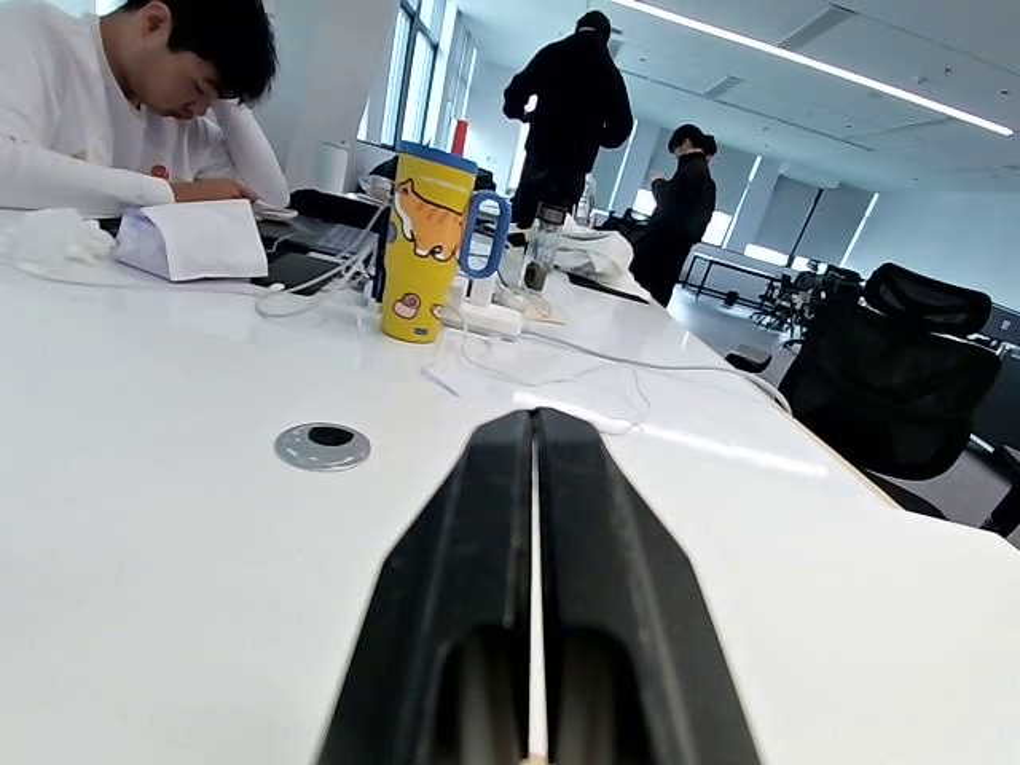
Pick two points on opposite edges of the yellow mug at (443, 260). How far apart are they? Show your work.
True size ≈ 19.9 cm
Opposite edges: (432, 342), (458, 157)
Size in the image = √((458 - 432)² + (342 - 157)²) = 187 px
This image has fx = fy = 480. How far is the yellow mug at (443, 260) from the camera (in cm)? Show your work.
Distance from the camera = focal length · true size / size in the image = 480 · 19.9 / 187 = 51.1 cm
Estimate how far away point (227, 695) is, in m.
0.169
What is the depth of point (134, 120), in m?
0.889
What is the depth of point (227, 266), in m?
0.576
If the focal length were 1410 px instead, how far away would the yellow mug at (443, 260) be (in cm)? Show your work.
Distance from the camera = focal length · true size / size in the image = 1410 · 19.9 / 187 = 150.0 cm
